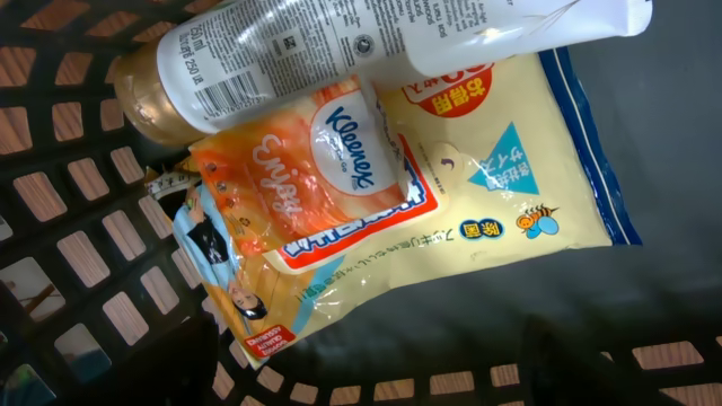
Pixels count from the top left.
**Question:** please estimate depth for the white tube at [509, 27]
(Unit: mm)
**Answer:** Somewhere near 138 millimetres.

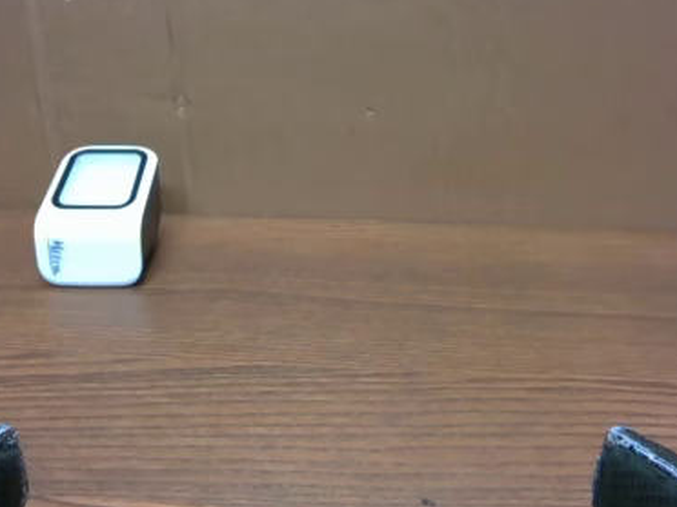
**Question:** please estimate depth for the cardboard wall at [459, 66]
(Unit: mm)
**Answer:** Somewhere near 571 millimetres.

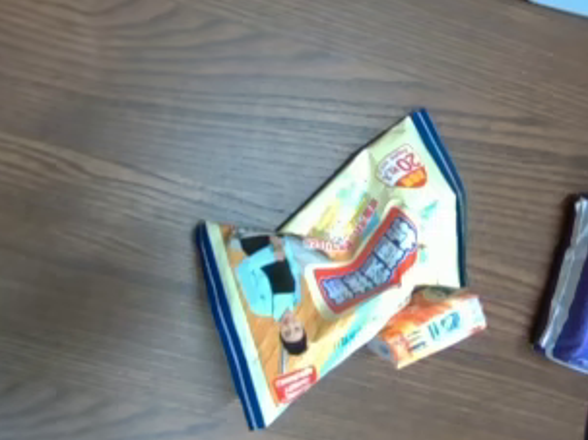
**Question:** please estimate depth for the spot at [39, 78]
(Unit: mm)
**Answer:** Somewhere near 423 millimetres.

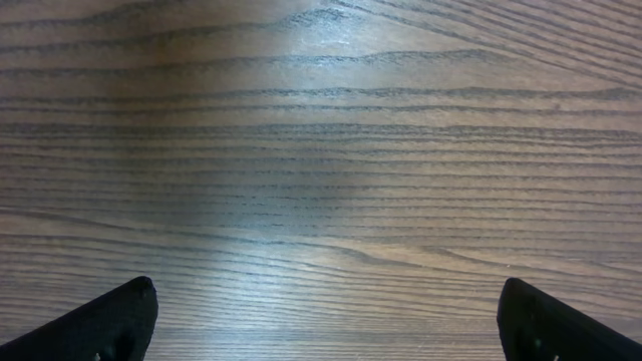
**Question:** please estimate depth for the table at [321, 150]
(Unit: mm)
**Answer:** Somewhere near 172 millimetres.

